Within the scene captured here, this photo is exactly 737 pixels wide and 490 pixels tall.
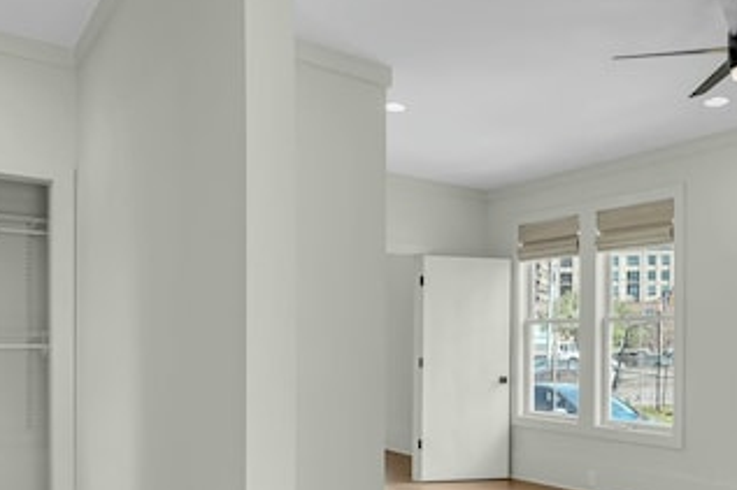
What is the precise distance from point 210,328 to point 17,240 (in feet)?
8.62

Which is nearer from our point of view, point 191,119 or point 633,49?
point 191,119

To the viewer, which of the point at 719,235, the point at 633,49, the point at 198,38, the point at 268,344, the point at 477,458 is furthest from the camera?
the point at 477,458

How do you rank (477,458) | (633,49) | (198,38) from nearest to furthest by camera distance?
1. (198,38)
2. (633,49)
3. (477,458)

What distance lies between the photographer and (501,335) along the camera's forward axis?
653 cm

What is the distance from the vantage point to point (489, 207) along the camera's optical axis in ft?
23.4

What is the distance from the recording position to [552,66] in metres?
3.90

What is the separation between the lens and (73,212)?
13.4 ft

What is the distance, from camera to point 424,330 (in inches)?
250

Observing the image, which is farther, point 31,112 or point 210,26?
point 31,112

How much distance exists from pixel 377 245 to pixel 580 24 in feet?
5.04

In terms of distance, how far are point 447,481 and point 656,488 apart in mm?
1812

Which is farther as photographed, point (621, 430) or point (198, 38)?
point (621, 430)

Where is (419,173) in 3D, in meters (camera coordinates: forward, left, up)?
(6.54, -0.48, 0.61)

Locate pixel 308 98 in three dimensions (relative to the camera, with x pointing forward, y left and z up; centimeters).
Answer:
(394, 28, 72)

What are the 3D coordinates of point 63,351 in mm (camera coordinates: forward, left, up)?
(3973, 1502, -560)

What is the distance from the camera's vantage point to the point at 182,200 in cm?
254

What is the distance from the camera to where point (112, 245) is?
3308mm

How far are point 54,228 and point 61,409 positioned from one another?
910 millimetres

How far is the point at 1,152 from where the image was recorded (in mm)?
4043

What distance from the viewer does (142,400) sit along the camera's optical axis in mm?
2830

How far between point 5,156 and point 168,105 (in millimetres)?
1713

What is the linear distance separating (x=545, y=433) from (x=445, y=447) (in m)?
0.88
